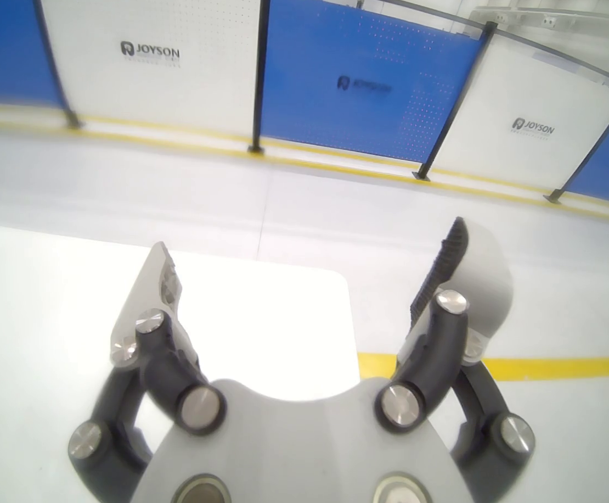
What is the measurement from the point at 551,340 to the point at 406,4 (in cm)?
207.0

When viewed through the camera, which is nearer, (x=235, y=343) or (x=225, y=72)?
(x=235, y=343)

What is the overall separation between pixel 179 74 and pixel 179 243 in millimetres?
1285

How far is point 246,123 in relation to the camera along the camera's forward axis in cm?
196.4

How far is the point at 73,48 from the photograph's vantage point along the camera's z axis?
158.1 cm

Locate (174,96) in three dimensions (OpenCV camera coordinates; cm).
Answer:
(-95.8, -113.0, 182.3)

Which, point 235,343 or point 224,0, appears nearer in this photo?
point 235,343

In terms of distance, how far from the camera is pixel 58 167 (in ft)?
5.129

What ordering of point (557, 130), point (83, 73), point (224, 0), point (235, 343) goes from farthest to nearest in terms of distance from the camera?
point (557, 130), point (83, 73), point (224, 0), point (235, 343)

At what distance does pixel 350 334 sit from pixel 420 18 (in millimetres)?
2036

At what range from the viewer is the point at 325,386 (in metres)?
0.359

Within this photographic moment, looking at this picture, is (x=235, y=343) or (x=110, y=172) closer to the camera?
(x=235, y=343)

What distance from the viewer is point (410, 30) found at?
4.996 feet

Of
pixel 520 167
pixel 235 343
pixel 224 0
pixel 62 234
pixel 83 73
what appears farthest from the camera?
pixel 520 167

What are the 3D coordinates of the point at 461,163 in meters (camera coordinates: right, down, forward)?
(1.388, -0.768, 2.214)

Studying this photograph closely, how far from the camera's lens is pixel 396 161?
7.134ft

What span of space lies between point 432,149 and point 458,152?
10.19 inches

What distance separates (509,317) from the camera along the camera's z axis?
4.301ft

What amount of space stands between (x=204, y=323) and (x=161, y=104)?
2.107m

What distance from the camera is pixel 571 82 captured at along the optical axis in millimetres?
1703

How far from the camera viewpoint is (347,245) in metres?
1.484

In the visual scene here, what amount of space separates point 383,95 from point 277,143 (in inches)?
34.43

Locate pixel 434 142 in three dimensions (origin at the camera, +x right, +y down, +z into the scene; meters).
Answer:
(1.070, -0.892, 2.057)
